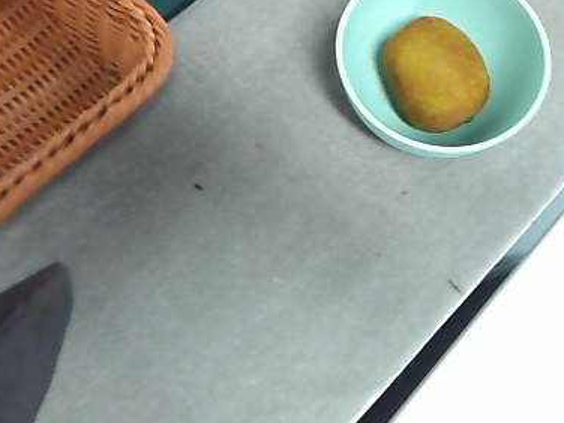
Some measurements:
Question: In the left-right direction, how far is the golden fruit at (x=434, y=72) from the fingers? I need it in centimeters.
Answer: Approximately 6.0 centimeters right.

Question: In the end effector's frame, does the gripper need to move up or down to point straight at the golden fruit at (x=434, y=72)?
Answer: Move the gripper down.

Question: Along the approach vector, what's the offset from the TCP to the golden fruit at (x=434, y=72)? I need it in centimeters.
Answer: Estimated 26.7 centimeters.

